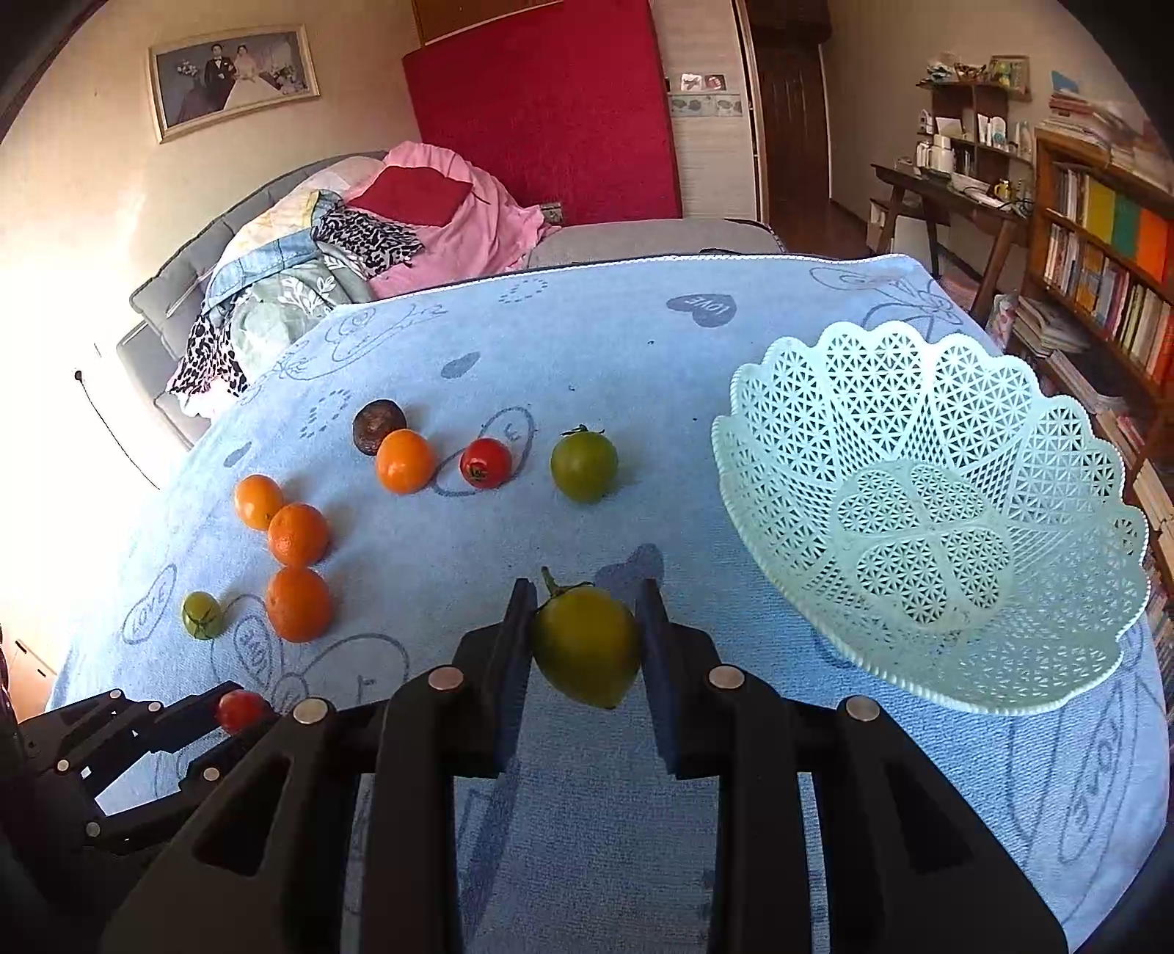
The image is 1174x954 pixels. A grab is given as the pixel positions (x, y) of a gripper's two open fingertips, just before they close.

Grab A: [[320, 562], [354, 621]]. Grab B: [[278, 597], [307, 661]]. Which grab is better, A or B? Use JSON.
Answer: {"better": "B", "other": "slips"}

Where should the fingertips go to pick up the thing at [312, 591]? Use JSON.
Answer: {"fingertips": [[275, 656], [341, 571]]}

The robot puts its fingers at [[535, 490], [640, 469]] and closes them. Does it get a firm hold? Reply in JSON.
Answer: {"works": true}

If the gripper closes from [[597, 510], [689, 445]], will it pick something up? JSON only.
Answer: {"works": false, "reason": "slips"}

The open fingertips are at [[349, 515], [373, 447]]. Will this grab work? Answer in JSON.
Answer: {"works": false, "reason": "misses"}

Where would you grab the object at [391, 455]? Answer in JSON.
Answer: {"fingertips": [[368, 495], [451, 448]]}

